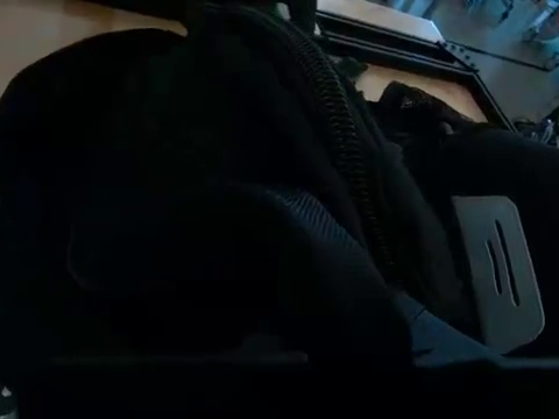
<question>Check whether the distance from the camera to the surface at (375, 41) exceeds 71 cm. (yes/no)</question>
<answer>no</answer>
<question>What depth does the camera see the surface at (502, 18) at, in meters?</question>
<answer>3.306 m</answer>
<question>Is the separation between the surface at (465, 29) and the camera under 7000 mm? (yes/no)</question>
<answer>yes</answer>
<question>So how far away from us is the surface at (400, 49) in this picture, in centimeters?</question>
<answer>56.3 cm</answer>
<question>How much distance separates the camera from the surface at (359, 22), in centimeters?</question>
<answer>54.0 cm</answer>
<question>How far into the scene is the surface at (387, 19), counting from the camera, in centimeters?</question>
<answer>60.7 cm</answer>
